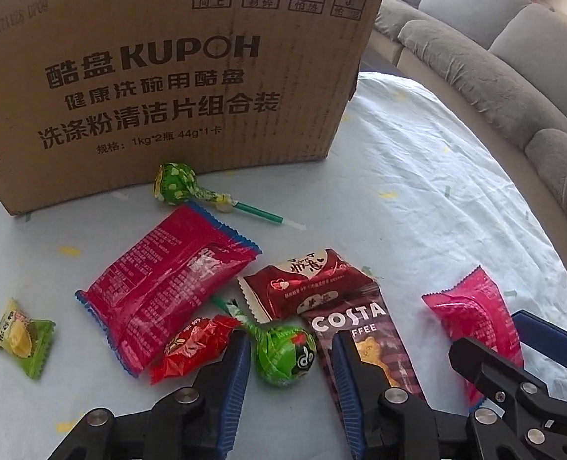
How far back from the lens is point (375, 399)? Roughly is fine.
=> Maybe 7 centimetres.
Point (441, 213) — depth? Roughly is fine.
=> 20 centimetres, roughly.
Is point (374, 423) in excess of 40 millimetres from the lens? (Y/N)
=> Y
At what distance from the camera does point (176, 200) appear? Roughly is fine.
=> 16 centimetres, roughly.
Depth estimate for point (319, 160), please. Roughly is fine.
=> Somewhere near 21 centimetres.
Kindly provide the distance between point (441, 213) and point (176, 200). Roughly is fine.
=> I'd say 18 centimetres.
